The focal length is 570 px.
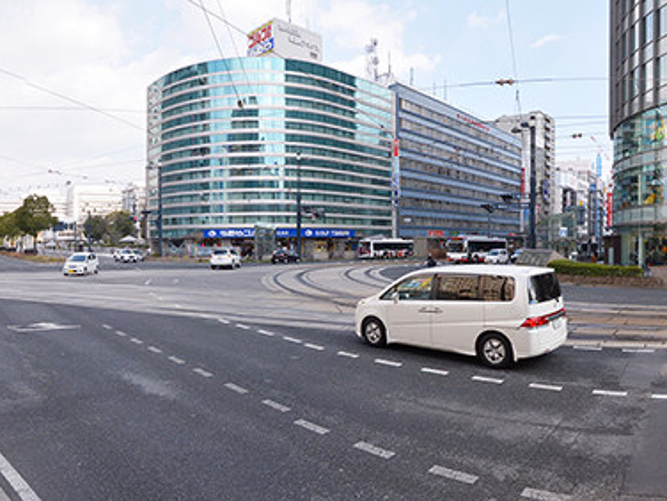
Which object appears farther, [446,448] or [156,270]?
[156,270]

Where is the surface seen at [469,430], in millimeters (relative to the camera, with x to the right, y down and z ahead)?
(1463, 1942, 6109)

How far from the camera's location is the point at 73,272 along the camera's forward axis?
114 ft

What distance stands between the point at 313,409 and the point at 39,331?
28.3 feet

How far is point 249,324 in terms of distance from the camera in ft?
45.0

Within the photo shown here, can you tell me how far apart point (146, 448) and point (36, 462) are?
0.96 meters

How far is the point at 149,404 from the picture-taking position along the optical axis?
704cm

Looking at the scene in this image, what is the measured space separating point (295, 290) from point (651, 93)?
29.0 metres

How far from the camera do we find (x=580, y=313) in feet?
51.6

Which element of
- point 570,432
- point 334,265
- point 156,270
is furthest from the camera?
point 334,265

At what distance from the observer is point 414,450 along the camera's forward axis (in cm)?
553

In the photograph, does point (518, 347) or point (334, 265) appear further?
point (334, 265)

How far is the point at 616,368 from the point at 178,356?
7.31 meters

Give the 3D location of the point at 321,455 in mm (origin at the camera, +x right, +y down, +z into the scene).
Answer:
(-109, 1945, 5374)

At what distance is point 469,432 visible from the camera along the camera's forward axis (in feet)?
19.9

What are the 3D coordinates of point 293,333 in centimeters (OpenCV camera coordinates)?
(-87, 180, 1236)

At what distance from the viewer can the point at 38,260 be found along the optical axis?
61.8 metres

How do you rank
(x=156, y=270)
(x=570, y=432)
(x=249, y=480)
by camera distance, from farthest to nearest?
(x=156, y=270) > (x=570, y=432) > (x=249, y=480)

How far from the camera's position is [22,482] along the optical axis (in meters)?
4.76

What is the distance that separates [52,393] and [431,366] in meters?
5.55

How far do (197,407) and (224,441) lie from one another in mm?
1285

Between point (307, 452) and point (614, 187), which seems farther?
point (614, 187)

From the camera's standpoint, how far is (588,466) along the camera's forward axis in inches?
204
